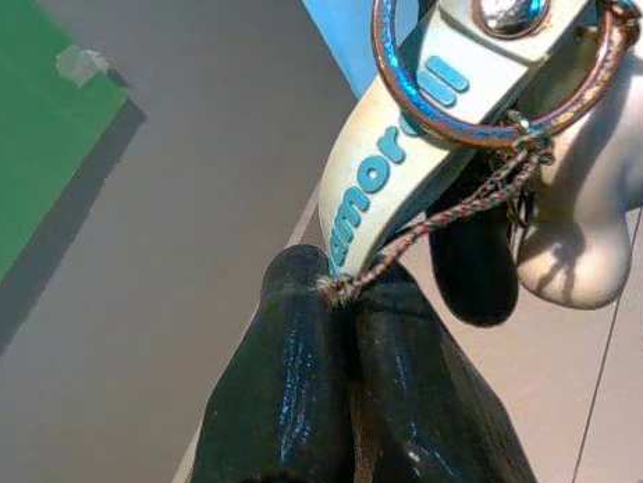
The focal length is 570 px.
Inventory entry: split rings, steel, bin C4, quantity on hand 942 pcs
How far off is the snap button near (511,4) from whoever took this picture, in cm?
About 7.9 centimeters

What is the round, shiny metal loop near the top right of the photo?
It is a metal key ring.

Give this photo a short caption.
Gripper holding a keyring strap

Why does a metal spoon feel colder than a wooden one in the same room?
Metal conducts heat away from your hand faster than wood does.

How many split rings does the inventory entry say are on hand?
942 pcs

For the log: distance between the snap button near (511,4) and the spot at (16,95), in cm?
About 66.1 centimeters

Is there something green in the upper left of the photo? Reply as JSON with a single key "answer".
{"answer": "yes"}

